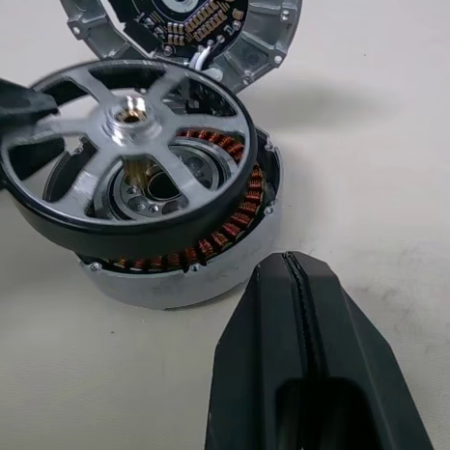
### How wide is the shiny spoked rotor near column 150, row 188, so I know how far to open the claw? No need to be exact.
72mm

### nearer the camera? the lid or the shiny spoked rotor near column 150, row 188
The shiny spoked rotor

